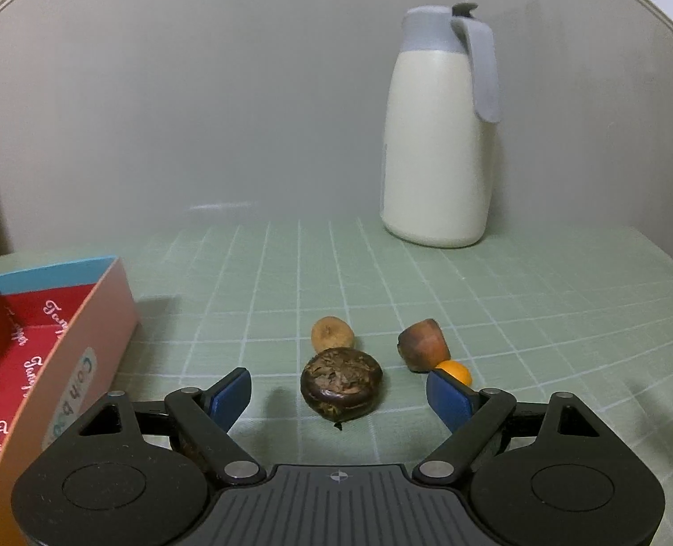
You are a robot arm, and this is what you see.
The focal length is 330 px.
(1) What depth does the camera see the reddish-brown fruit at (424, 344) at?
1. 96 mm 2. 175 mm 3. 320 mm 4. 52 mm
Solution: 2. 175 mm
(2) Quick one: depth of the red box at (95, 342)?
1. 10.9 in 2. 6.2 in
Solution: 2. 6.2 in
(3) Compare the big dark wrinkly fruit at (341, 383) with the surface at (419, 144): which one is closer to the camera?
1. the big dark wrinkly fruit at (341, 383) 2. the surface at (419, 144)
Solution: 1. the big dark wrinkly fruit at (341, 383)
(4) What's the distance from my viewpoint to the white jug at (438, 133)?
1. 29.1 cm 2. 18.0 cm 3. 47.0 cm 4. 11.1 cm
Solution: 1. 29.1 cm
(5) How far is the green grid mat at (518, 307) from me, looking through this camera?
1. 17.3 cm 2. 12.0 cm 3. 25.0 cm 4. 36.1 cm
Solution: 3. 25.0 cm
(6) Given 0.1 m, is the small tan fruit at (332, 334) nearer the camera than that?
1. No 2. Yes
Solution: 1. No
